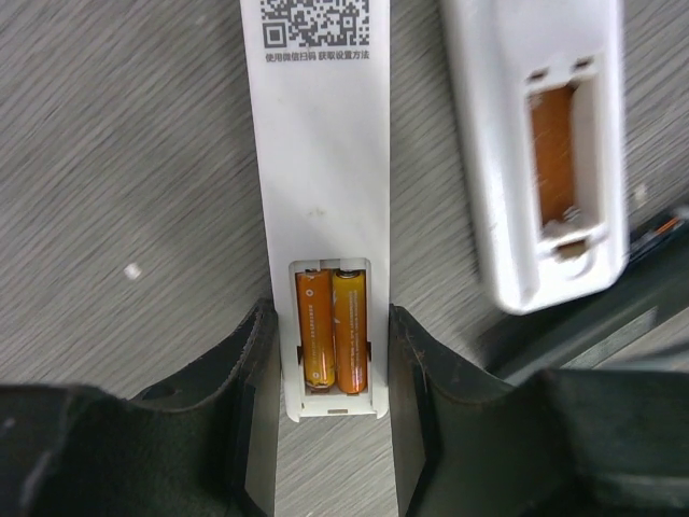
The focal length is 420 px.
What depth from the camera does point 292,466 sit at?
0.597 feet

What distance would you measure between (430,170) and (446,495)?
4.05 inches

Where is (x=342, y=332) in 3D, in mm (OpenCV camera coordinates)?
(-1, 22, 130)

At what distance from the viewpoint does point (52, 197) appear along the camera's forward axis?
0.131 meters

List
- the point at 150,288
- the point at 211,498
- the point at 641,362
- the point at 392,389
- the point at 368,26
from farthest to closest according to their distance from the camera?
the point at 641,362 > the point at 150,288 > the point at 392,389 > the point at 368,26 > the point at 211,498

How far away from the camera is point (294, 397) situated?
0.140 meters

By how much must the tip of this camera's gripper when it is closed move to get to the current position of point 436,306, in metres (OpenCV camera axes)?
(0.038, -0.001, 0.014)

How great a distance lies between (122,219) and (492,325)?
0.141 metres

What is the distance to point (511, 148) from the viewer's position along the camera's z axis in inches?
4.95

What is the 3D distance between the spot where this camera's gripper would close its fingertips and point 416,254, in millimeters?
36

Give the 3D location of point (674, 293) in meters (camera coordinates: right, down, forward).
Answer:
(0.118, 0.012, 0.150)

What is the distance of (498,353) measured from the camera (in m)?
0.174

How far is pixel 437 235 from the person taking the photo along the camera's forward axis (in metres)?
0.153

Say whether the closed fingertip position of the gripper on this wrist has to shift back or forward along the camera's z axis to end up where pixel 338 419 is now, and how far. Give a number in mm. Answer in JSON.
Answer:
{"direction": "forward", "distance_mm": 27}

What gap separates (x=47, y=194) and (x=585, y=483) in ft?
0.503

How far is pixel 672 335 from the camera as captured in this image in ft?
0.598

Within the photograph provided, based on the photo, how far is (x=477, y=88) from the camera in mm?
122

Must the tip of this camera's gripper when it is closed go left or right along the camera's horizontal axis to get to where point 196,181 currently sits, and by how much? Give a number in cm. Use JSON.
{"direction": "left", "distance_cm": 4.4}

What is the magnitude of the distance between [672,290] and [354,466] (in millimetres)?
143

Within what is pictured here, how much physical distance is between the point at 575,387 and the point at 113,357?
159 millimetres

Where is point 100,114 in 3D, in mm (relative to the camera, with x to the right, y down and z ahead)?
(-73, -44, 125)

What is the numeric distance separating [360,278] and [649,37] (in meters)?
0.124

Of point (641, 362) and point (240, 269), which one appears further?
point (641, 362)

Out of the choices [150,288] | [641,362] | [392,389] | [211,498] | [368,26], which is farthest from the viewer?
[641,362]

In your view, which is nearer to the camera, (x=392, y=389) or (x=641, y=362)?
(x=392, y=389)

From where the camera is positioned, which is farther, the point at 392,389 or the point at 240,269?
the point at 240,269

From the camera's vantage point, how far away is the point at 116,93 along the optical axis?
0.123m
